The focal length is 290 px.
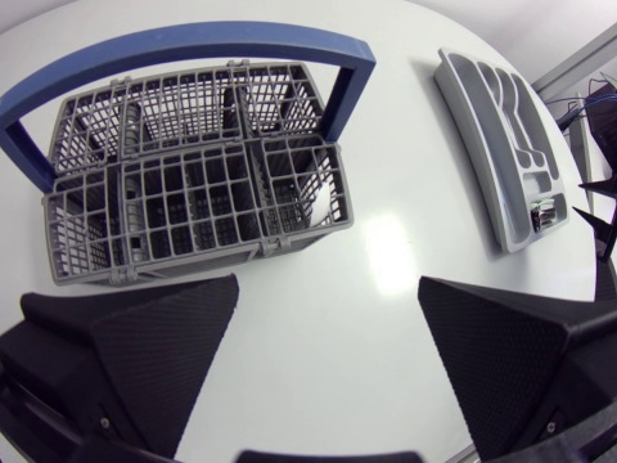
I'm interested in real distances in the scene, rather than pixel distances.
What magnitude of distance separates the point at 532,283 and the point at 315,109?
47.3 centimetres

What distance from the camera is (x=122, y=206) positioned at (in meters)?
0.159

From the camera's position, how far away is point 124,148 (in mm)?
164

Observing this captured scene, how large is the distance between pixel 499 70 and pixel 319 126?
51.7cm

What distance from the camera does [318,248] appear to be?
1.030ft

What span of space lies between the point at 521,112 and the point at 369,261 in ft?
1.735

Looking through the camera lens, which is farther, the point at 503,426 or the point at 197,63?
the point at 197,63

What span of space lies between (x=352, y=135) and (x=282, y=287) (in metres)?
0.209

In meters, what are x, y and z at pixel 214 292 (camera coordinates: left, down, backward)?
(0.030, 0.020, -0.089)

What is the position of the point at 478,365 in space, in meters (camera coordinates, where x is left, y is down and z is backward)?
(-0.044, 0.037, -0.062)

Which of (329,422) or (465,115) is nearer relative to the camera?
(329,422)

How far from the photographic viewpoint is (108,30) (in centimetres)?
29.5

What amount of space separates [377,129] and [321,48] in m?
0.283

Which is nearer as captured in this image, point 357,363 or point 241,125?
point 241,125

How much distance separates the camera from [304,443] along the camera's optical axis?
0.260 metres

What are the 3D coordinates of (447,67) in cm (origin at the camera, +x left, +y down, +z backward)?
(-22.7, -26.7, -38.3)

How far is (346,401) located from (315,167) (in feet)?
0.824

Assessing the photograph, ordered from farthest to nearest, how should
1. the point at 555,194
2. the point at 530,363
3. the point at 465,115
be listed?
the point at 555,194
the point at 465,115
the point at 530,363

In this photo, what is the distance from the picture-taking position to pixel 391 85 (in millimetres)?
402

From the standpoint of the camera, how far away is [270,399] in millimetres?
265

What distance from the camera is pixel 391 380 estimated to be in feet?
0.986

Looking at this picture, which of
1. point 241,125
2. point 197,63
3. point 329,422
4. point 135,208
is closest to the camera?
point 135,208

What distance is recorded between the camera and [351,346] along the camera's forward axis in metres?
0.299
